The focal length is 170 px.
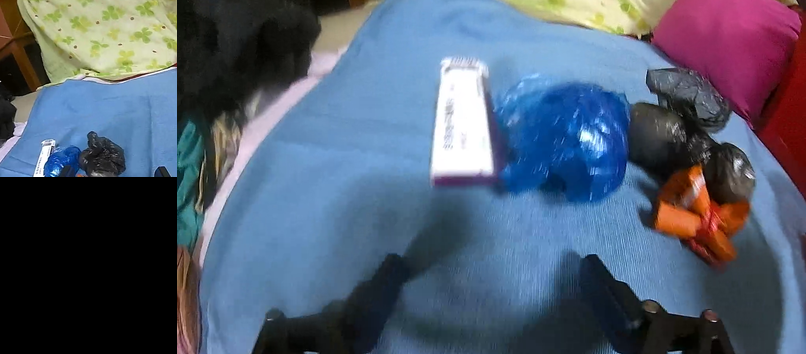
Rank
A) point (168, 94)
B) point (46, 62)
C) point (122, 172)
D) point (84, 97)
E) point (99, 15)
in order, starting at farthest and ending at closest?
point (46, 62)
point (99, 15)
point (84, 97)
point (168, 94)
point (122, 172)

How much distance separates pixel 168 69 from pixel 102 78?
0.301 metres

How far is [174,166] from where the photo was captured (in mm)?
226

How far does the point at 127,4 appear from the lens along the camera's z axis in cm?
85.9

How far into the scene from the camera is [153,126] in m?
0.346

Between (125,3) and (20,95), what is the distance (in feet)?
2.907

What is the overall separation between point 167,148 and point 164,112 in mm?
125

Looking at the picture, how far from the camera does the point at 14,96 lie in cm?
106.7

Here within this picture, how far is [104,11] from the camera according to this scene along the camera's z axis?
35.90 inches

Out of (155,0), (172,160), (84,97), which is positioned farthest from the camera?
(155,0)

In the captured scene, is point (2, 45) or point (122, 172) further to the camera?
point (2, 45)

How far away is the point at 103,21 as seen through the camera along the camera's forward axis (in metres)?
0.924

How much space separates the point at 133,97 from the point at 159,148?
0.841 feet

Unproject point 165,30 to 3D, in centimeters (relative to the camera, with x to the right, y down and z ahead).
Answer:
(38.5, -32.1, 78.8)

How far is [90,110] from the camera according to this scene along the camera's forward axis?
1.881 ft

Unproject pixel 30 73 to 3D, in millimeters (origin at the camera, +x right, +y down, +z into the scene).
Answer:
(-370, -107, 1039)

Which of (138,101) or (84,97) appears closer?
(138,101)

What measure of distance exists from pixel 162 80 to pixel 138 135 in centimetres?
30.7

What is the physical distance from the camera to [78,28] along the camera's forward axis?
3.188 ft

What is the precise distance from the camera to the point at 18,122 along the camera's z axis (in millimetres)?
783

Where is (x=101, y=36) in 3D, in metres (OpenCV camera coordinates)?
(0.065, -0.298, 0.932)

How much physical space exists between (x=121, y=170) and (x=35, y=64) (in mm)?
982
